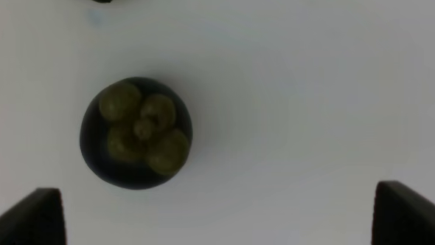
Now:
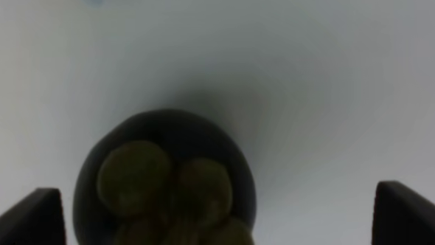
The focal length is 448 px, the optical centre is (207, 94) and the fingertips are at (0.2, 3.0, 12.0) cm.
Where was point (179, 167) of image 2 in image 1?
[145, 97]
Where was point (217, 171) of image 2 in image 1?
[167, 99]
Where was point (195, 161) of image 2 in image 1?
[155, 94]
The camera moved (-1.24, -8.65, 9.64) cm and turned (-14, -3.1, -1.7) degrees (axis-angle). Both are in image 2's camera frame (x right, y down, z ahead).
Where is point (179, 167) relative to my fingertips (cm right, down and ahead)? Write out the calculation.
Match in image 1: (145, 97)
Lens distortion: small
Corrected for the turn = (145, 97) rotated by (14, 3.1, 1.7) degrees = (170, -16)
Disparity in y = -16 - 167 = -183 px
Pixels from centre = -16 - 94 = -110 px
Depth = (focal length · move down - pixels from centre · move ahead) / disparity = (448 · (-8.65) - (-110) · 9.64) / (-183) = (-3875.2 - (-1060.4)) / (-183) = -2814.8 / (-183) = 15.4 cm
Right of the camera = (x - centre x) · depth / focal length = (179 - 207) · 15.4 / 448 = -1.0 cm
Down from the camera = (y - centre y) · depth / focal length = (167 - 94) · 15.4 / 448 = 2.5 cm
From the fingertips = (right, down, depth) - fingertips = (-1.0, 2.5, 15.4) - (0.2, 3.0, 12.0) = (-1.2, -0.5, 3.4) cm
Is that point where the fingertips would close? no
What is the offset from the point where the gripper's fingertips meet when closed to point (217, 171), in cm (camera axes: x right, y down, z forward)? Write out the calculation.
Match in image 1: (167, 99)
Lens distortion: small
Corrected for the turn = (167, 99) rotated by (14, 3.1, 1.7) degrees = (192, -13)
Disparity in y = -13 - 171 = -184 px
Pixels from centre = -13 - 94 = -107 px
Depth = (focal length · move down - pixels from centre · move ahead) / disparity = (448 · (-8.65) - (-107) · 9.64) / (-184) = (-3875.2 - (-1031.48)) / (-184) = -2843.72 / (-184) = 15.5 cm
Right of the camera = (x - centre x) · depth / focal length = (217 - 207) · 15.5 / 448 = 0.3 cm
Down from the camera = (y - centre y) · depth / focal length = (171 - 94) · 15.5 / 448 = 2.7 cm
From the fingertips = (right, down, depth) - fingertips = (0.3, 2.7, 15.5) - (0.2, 3.0, 12.0) = (0.1, -0.3, 3.5) cm
Is that point where the fingertips would close? no
